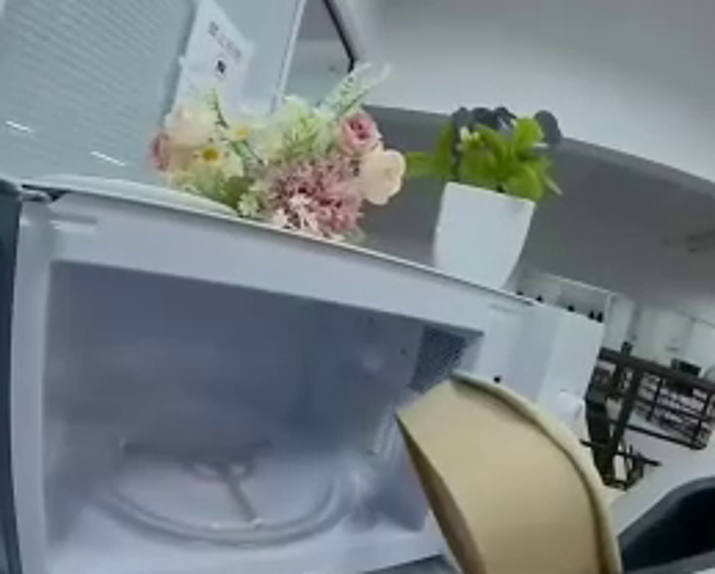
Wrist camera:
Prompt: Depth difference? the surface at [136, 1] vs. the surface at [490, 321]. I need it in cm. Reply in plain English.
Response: The distance from the camera to the surface at [136, 1] exceeds that to the surface at [490, 321] by 51.0 cm.

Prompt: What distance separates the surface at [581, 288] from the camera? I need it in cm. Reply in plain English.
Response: The camera is separated from the surface at [581, 288] by 359.3 cm.

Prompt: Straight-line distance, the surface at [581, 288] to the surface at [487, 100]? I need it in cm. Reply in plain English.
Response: From the surface at [581, 288] to the surface at [487, 100] it is 196.7 cm.

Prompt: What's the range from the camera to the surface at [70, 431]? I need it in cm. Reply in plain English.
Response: From the lens, the surface at [70, 431] is about 31.0 cm away.

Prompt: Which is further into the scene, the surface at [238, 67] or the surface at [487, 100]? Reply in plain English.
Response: In this photo, of the surface at [238, 67] and the surface at [487, 100], the more distant one is the surface at [487, 100].

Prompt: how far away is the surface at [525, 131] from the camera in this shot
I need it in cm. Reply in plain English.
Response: The distance from the camera to the surface at [525, 131] is 30.4 cm.

